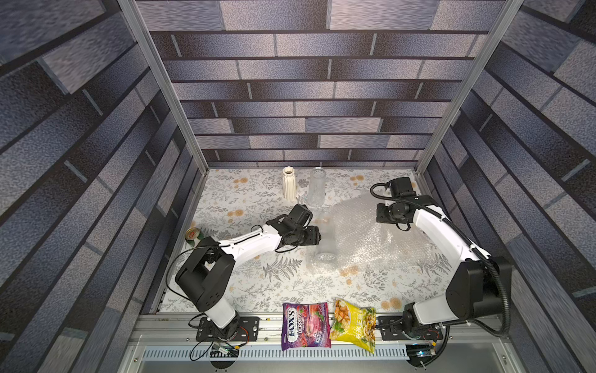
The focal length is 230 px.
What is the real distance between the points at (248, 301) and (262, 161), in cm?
70.4
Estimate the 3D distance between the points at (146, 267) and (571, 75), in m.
1.375
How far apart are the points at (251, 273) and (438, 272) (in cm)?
73.4
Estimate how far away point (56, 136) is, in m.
0.504
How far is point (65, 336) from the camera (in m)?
0.530
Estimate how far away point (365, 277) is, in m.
0.869
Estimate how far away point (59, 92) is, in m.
0.508
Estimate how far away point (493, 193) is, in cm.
79.1
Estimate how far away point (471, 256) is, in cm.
45.5
